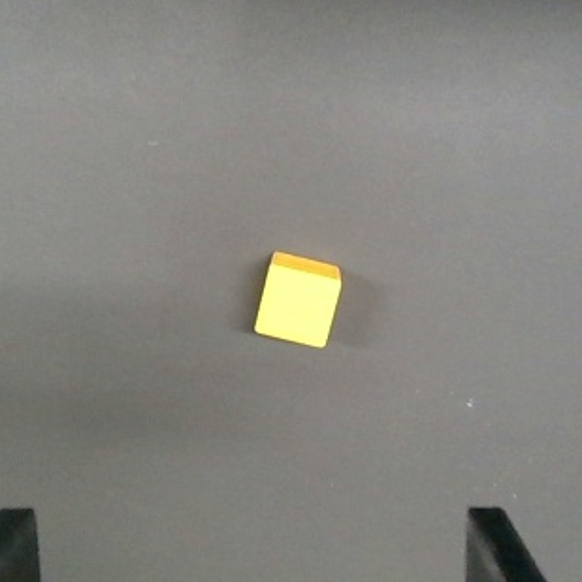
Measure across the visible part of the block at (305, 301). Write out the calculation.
Real span: about 5.2 cm
Edge pixels: (262, 291), (335, 309)
Apparent span = sqrt((335 - 262)^2 + (309 - 291)^2) = 75 px
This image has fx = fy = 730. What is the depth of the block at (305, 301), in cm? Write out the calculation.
Distance from the camera = focal length * real span / apparent span = 730 * 5.2 / 75 = 50.6 cm
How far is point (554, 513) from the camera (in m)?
0.585
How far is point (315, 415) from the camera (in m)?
0.572
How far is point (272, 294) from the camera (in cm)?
49.6
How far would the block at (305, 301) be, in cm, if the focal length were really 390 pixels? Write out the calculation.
Distance from the camera = focal length * real span / apparent span = 390 * 5.2 / 75 = 27.0 cm
